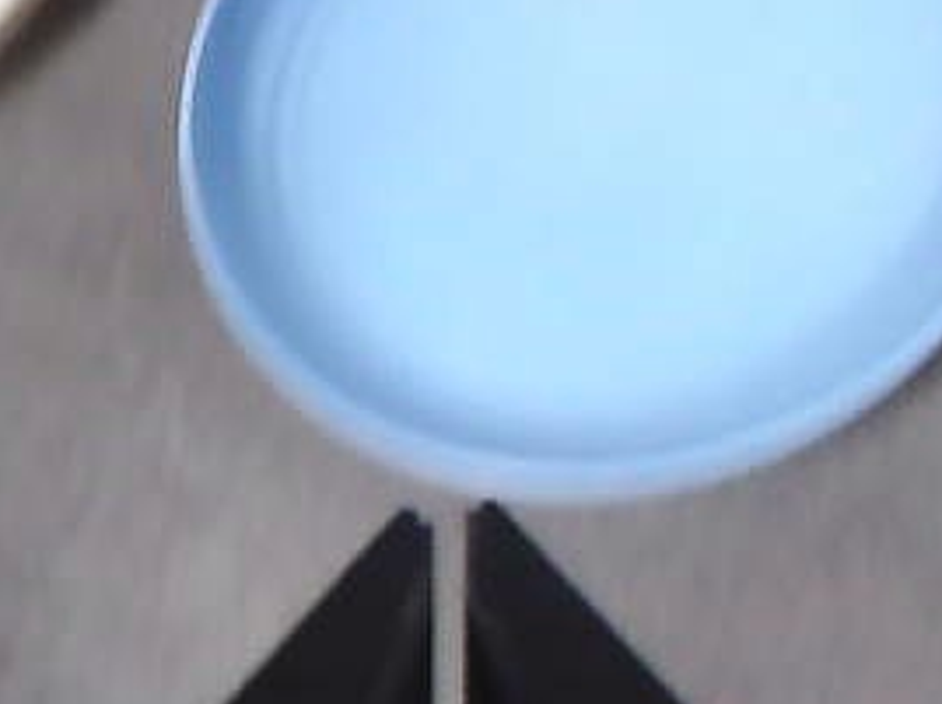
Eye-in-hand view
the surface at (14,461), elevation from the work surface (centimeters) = 0.0
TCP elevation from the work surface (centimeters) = 21.3
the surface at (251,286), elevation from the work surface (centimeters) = 1.8
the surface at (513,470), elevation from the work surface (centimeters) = 1.9
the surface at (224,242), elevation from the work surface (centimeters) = 2.0
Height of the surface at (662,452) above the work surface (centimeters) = 1.5
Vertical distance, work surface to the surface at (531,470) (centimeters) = 1.9
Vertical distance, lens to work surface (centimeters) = 33.3
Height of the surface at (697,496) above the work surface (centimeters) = 0.0
